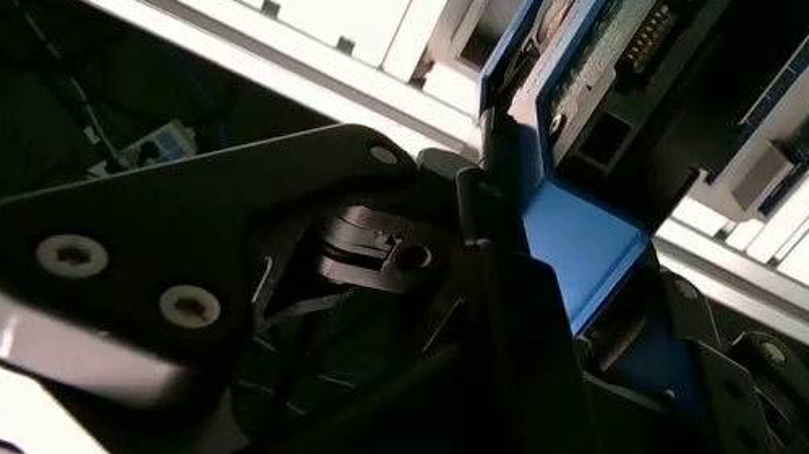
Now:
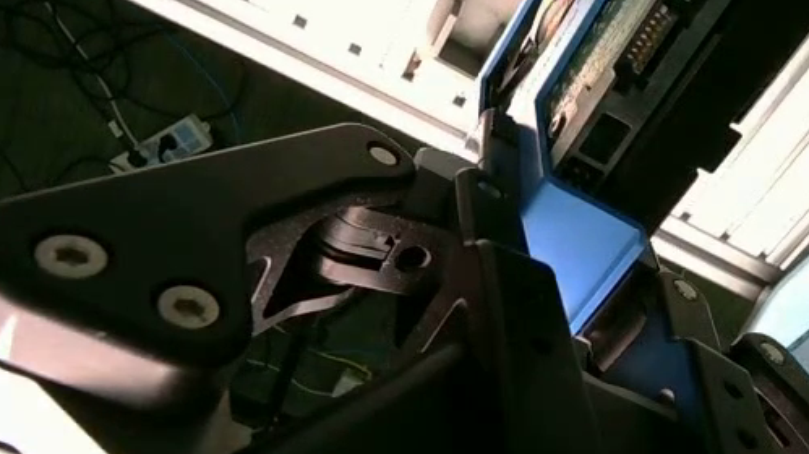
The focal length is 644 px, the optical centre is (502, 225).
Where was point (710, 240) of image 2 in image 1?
[803, 292]
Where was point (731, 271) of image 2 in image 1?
out of view
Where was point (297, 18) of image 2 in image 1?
[267, 5]
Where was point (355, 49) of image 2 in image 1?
[346, 45]
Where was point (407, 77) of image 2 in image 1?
[416, 82]
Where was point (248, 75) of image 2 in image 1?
[236, 77]
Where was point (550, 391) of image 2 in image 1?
on the gripper
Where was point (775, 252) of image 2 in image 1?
out of view
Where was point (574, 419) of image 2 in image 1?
on the gripper
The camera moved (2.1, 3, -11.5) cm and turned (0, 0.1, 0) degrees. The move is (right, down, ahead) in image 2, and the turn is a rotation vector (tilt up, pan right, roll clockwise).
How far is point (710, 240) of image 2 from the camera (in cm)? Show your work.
Match in image 1: (803, 292)
Lens distortion: small
With the camera's turn undone = (803, 292) rotated by (0, -0.1, 0) degrees = (802, 292)
Disparity in x = 802 - 710 = 92 px
Pixels from centre = 802 - 502 = 300 px
Depth = (focal length * move right - pixels from centre * move ahead) / disparity = (644 * 2.1 - 300 * (-11.5)) / 92 = (1352.4 - (-3450)) / 92 = 4802.4 / 92 = 52.2 cm
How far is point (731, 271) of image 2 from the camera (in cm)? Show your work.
Match in image 1: out of view, so can't triangulate
Estimated depth: about 53.4 cm
